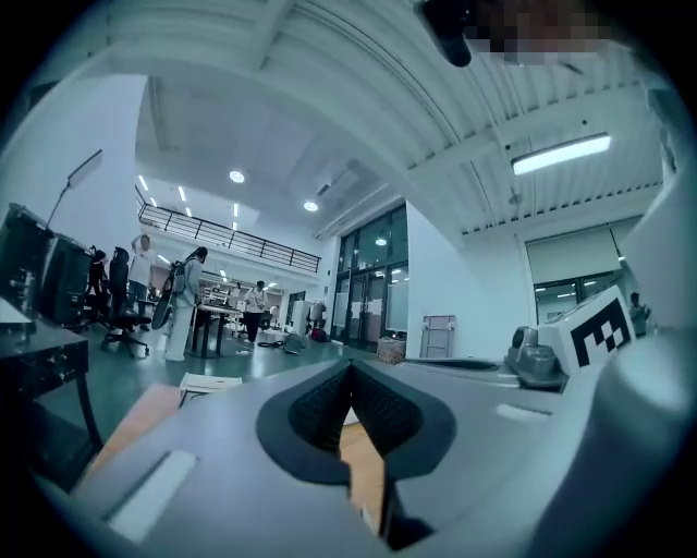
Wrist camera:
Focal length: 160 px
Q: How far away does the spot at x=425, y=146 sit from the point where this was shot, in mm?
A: 1325 millimeters.
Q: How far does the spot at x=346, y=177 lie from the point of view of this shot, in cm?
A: 465.3 centimeters.
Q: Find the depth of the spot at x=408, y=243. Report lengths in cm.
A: 374.8 centimeters.
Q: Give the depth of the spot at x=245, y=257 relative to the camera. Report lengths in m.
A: 5.378 meters.
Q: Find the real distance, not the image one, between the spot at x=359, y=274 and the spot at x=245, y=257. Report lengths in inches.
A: 163.5 inches.
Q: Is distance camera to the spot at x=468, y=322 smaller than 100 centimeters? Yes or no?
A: No.
